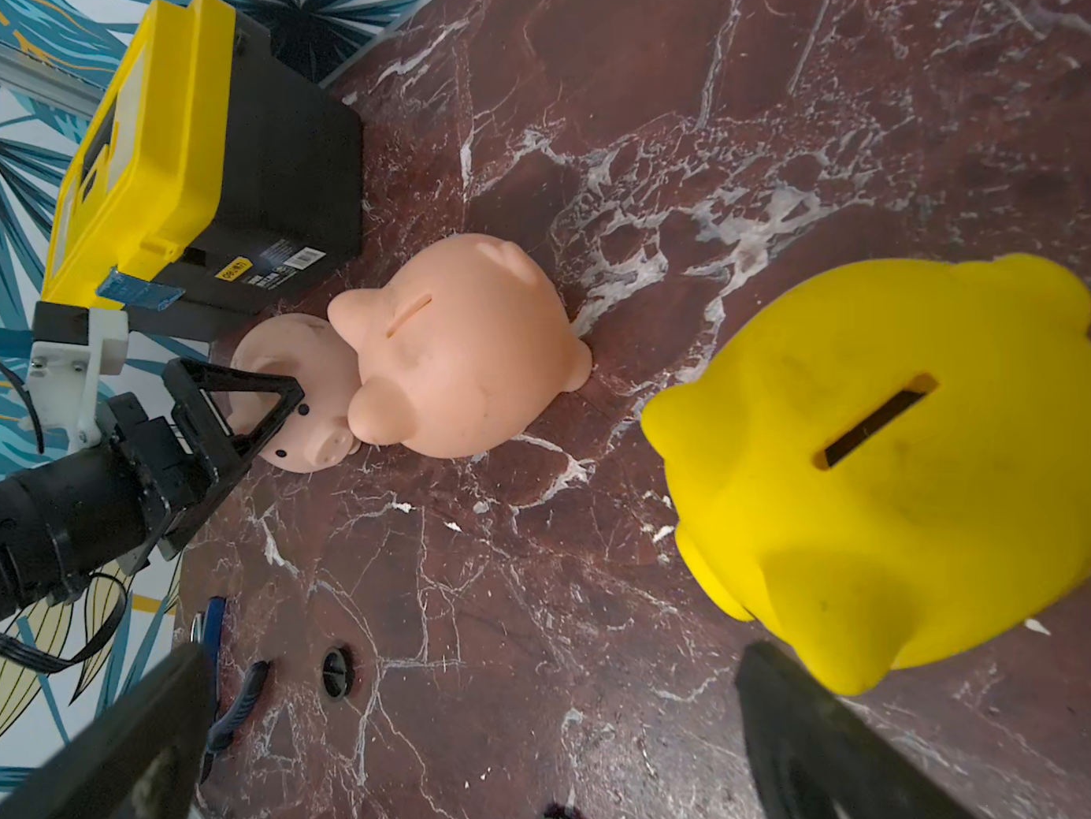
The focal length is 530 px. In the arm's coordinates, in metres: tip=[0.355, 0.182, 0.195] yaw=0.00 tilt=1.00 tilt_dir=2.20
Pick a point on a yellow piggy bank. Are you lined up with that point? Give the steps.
Yellow piggy bank: at (906, 446)
Going straight down, the gripper lands at: (716, 605)
Gap right in the image ~ 0.062 m
Gap up in the image ~ 0.040 m
Image right, in the arm's axes = (cos(yaw), sin(yaw)) = (cos(0.00), sin(0.00)) = (1.000, 0.000)
Image up, in the arm's axes = (-sin(yaw), cos(yaw)) = (0.000, 1.000)
Move = gap right * image right + gap up * image up = 0.062 * (1.000, 0.000) + 0.040 * (0.000, 1.000) = (0.062, 0.040) m
Goal = tip + move = (0.355, 0.182) + (0.062, 0.040) = (0.417, 0.222) m
Distance to move = sqrt(0.062**2 + 0.040**2) = 0.074 m
Lined up (within 0.02 m)? 0.074 >= 0.02, so no
